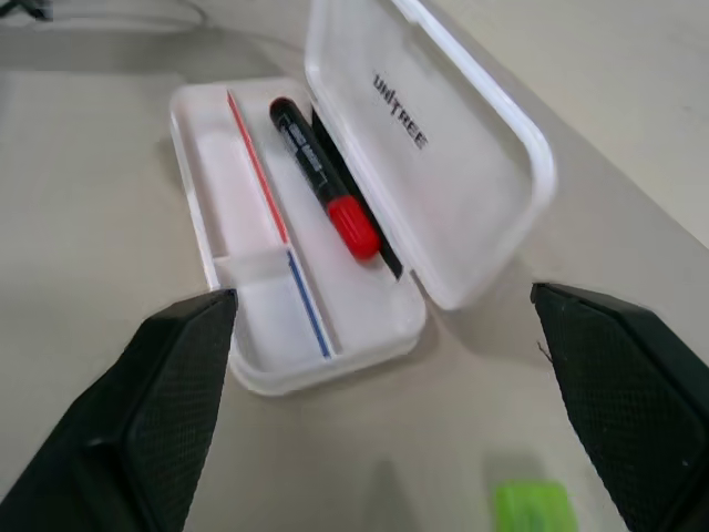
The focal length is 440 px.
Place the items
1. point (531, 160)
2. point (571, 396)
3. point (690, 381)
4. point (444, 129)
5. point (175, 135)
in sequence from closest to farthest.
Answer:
point (690, 381) → point (571, 396) → point (531, 160) → point (444, 129) → point (175, 135)

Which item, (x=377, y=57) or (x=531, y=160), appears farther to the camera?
(x=377, y=57)

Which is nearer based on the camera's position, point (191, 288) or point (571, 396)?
point (571, 396)

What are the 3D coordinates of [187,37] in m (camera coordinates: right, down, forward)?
(-0.124, -0.177, 0.333)

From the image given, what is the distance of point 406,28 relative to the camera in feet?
0.607

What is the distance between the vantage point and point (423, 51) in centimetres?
17.8

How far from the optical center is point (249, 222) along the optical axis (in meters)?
0.225

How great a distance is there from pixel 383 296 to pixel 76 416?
153 mm

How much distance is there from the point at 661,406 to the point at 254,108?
0.876 feet

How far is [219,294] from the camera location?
9.4cm

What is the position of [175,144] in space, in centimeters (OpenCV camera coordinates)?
(-9.8, -7.0, 24.8)

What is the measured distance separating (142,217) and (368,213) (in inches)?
4.57

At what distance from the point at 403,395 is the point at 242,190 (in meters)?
0.138

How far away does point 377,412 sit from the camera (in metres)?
0.169

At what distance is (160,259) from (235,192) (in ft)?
0.182

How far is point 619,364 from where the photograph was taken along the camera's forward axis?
7.1 cm

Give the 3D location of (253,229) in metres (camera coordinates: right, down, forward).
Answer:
(-0.049, -0.019, 0.223)

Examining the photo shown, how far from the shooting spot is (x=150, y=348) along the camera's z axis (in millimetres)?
68

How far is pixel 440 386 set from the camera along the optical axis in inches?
7.02

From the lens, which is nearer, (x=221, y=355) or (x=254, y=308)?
(x=221, y=355)

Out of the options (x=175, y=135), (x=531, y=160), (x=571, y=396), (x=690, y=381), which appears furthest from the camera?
(x=175, y=135)

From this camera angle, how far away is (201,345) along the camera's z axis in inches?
3.13

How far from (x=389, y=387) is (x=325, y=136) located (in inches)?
6.13
